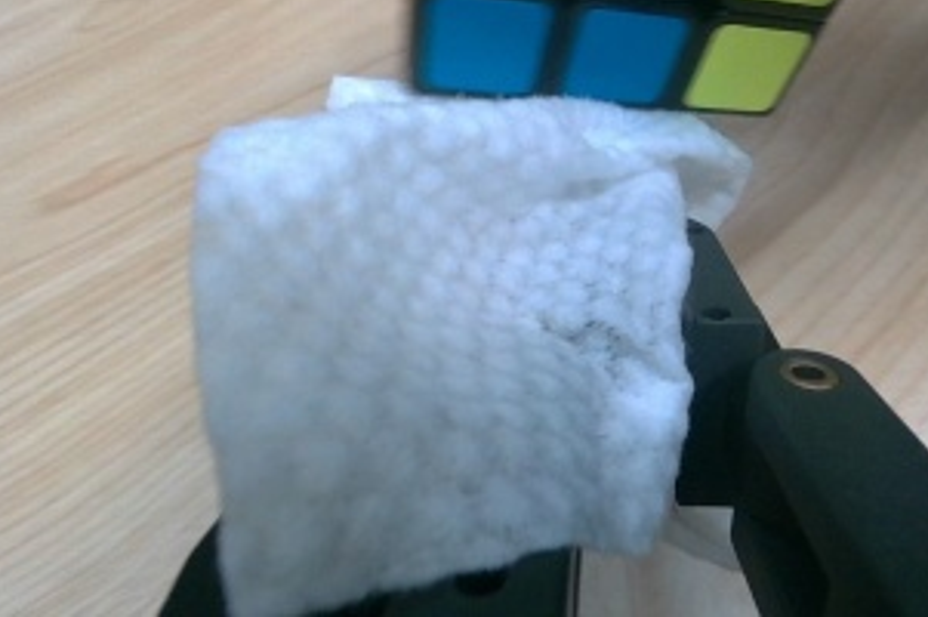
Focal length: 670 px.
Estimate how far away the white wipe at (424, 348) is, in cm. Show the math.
Real size ≈ 4.7 cm
Endpoints: (198, 348), (682, 348)
Size in pixels = 682 - 198 = 484 px
Distance from the camera = focal length * real size / size in pixels = 670 * 4.7 / 484 = 6.5 cm
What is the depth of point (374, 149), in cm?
6.6
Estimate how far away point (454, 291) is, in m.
0.068
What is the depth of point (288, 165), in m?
0.061
